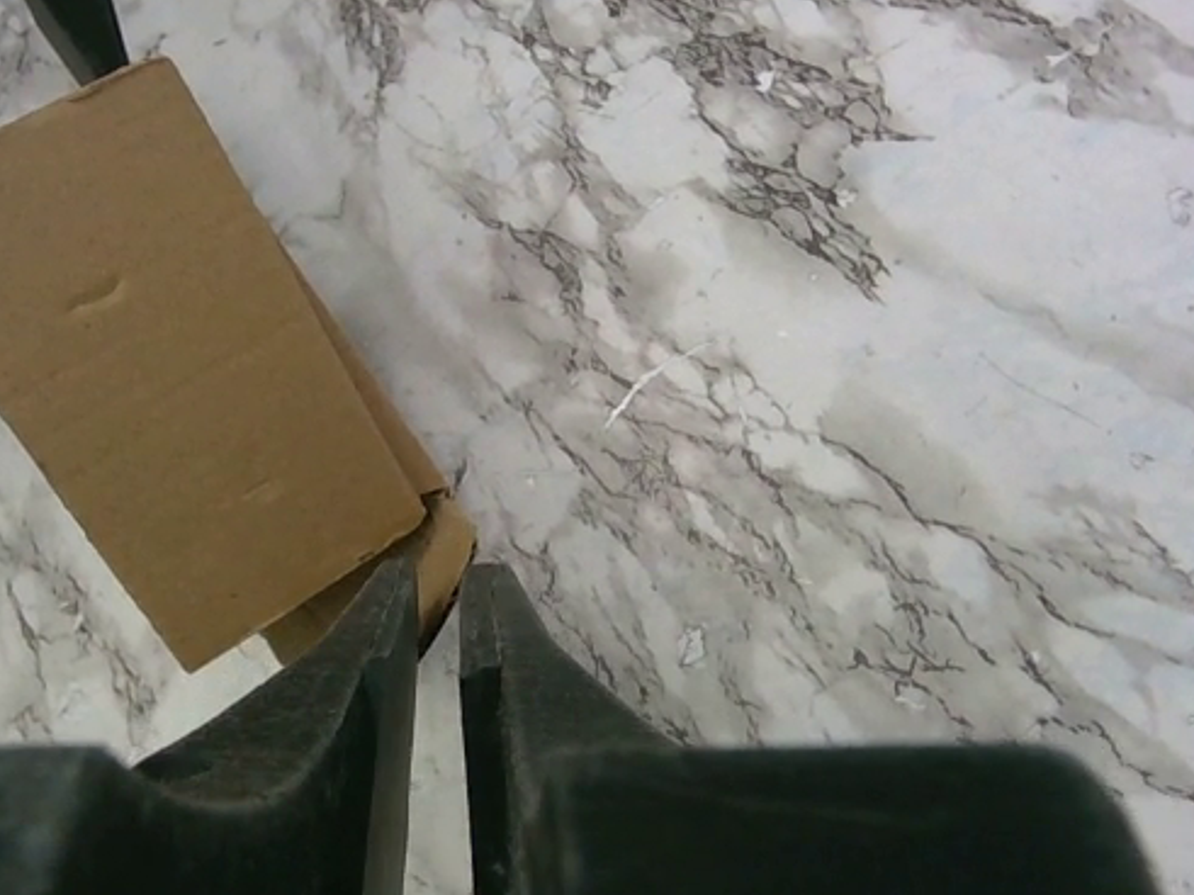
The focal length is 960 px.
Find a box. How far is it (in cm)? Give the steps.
Position in the image: (96, 261)
Edge pixels: (47, 477), (318, 300)
Size in the image = √((318 − 47)² + (477 − 300)²) = 324 px
True size ≈ 5.3 cm
Distance = focal length × true size ÷ size in the image = 960 × 5.3 ÷ 324 = 15.7 cm
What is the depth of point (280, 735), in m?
0.081
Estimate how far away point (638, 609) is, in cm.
27.1
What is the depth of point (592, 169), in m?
0.331
